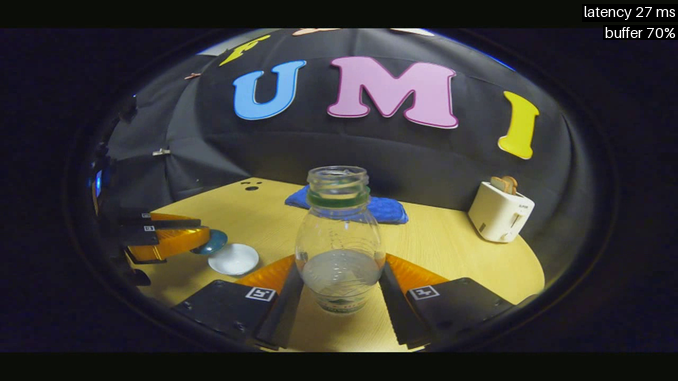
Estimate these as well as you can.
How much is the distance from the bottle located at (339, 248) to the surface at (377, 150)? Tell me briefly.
Somewhere around 0.423 metres.

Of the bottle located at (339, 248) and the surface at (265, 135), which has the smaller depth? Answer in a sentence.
The bottle located at (339, 248) is closer.

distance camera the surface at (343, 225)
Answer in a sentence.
The surface at (343, 225) sits about 0.091 metres away.

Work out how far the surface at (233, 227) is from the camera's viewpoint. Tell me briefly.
0.309 metres.

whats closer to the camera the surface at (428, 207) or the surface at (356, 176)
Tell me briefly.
The surface at (356, 176), by the look of it.

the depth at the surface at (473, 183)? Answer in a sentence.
I'd estimate 0.415 metres.

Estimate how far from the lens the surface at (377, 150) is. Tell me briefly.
Approximately 0.459 metres.

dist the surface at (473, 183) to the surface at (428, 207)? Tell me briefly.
0.184 metres

